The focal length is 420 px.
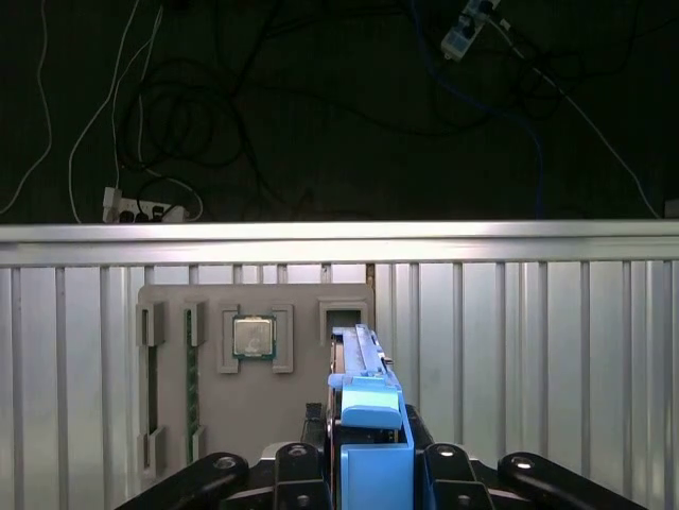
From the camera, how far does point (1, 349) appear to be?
0.369 metres

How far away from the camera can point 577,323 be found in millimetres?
384

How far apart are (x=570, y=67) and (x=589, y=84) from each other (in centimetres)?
7.6

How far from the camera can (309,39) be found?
1200mm

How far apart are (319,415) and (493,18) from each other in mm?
1385

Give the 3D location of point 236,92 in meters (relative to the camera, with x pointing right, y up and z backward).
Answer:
(-0.298, 0.482, -1.202)

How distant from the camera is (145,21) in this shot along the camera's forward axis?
119.7 centimetres

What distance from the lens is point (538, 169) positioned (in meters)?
1.233

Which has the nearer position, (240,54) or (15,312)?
(15,312)

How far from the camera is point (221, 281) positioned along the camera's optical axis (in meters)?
0.372

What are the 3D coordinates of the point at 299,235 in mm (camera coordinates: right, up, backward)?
(-36, 23, -376)

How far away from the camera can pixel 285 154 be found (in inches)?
47.53

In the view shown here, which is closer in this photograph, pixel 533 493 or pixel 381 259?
pixel 533 493

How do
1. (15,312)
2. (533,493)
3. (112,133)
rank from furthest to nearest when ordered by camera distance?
(112,133) > (15,312) > (533,493)

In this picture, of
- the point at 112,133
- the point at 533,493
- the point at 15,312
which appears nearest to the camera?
the point at 533,493

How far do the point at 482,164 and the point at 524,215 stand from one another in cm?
19.7

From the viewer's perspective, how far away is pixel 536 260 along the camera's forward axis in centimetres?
38.4

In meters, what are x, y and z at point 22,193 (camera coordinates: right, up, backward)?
(-0.911, 0.192, -1.193)

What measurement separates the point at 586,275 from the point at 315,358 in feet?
0.854

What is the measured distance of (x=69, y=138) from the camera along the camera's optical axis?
3.926 feet

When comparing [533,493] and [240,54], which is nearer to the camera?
[533,493]

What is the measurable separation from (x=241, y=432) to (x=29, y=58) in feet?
4.485

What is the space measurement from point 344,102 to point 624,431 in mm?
1057
